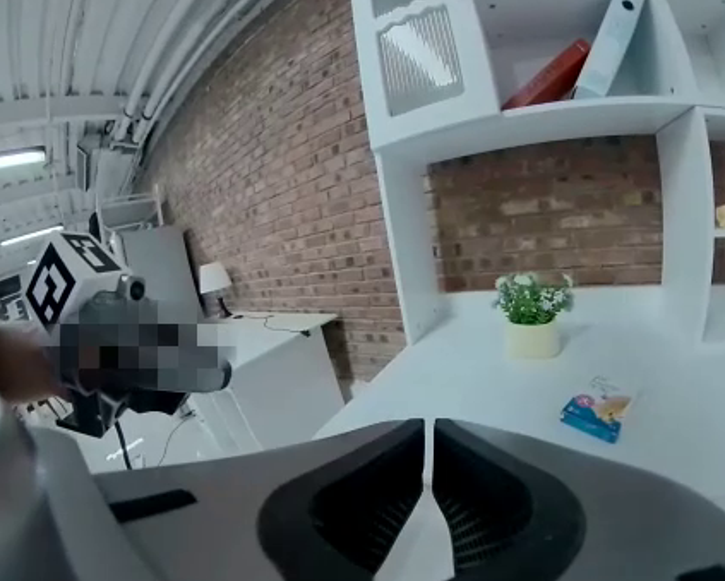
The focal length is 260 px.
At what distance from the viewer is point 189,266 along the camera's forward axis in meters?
2.165

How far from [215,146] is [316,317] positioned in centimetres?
140.8

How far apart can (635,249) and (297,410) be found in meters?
1.363

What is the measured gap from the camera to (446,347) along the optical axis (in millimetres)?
626

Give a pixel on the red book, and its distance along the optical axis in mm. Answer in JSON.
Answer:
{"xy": [549, 76], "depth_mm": 356}

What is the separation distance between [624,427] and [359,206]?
1058 mm

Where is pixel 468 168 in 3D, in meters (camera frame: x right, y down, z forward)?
(0.329, -0.402, 0.743)

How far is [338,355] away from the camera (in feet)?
4.502

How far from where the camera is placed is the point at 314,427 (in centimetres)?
111.2

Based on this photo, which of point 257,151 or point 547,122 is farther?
point 257,151

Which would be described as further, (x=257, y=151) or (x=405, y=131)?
(x=257, y=151)

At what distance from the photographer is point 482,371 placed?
1.584 ft

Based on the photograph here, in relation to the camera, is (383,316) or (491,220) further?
(383,316)

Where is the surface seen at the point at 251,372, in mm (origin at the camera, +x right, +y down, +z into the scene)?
(-408, 289, 913)

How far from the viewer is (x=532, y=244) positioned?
0.684 meters

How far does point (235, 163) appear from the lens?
1492mm

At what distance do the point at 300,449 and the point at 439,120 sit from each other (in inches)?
23.25

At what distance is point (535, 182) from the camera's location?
629mm
